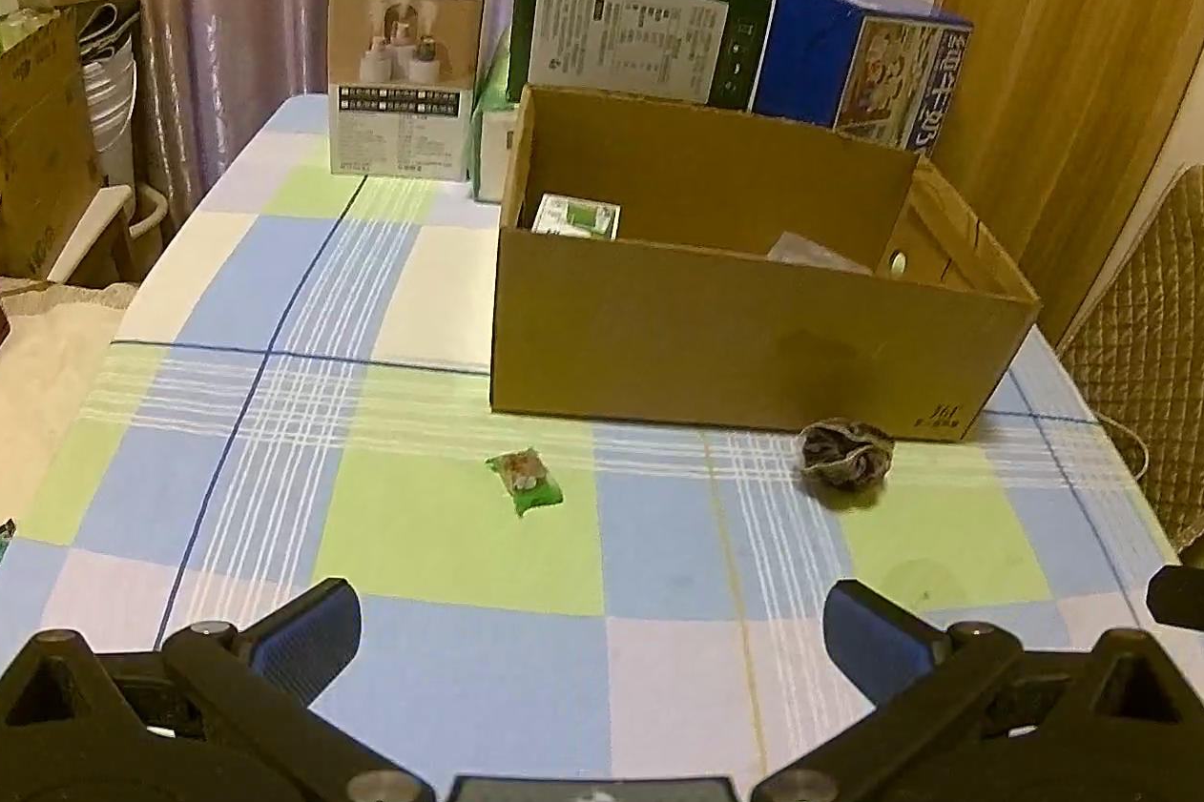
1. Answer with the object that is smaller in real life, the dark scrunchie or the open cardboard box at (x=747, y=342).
The dark scrunchie
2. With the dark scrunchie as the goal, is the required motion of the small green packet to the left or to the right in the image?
Right
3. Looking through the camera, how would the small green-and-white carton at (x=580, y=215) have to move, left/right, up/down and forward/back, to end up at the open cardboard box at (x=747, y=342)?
9.6 centimetres to the right, 9.5 centimetres down, 7.7 centimetres back
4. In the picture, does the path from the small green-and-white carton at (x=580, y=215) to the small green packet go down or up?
Down
